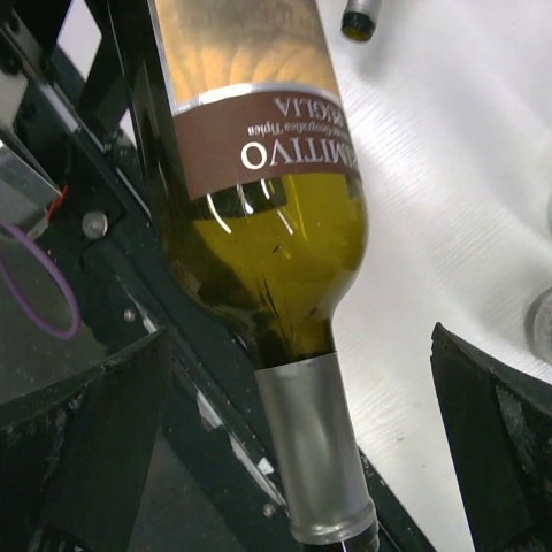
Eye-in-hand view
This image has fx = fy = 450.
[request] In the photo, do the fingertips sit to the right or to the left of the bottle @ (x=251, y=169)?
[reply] Right
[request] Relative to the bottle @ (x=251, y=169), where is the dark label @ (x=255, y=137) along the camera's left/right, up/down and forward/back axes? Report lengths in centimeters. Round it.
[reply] Right: 0 centimeters; up: 1 centimeter; forward: 0 centimeters
